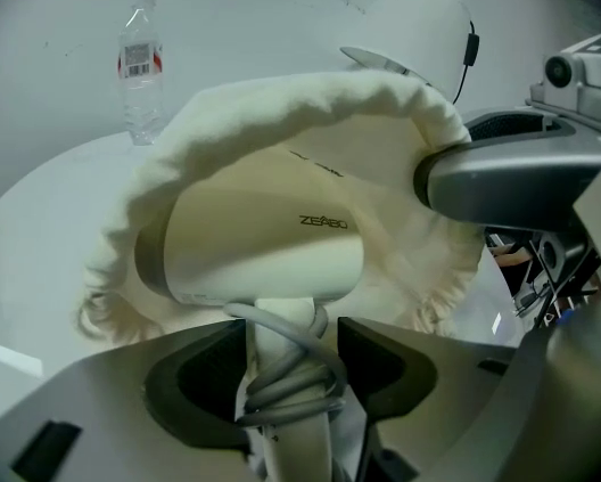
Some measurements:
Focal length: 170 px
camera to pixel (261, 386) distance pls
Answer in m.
Estimated at 0.063 meters.
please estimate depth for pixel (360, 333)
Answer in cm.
The camera is 6.9 centimeters from pixel (360, 333).
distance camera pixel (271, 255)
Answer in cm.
7.4 centimeters from the camera.
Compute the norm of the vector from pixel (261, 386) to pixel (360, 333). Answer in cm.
The distance is about 5.1 centimeters.
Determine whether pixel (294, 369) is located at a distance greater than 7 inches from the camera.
No.
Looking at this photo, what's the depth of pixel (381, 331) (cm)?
Pixel (381, 331) sits about 6.8 centimeters away.
